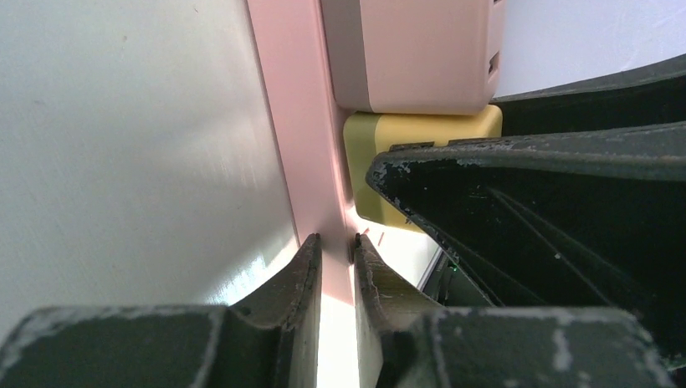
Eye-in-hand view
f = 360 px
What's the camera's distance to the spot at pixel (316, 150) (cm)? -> 12.6 cm
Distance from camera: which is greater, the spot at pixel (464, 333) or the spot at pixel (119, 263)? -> the spot at pixel (119, 263)
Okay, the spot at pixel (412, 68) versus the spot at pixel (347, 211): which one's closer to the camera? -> the spot at pixel (412, 68)
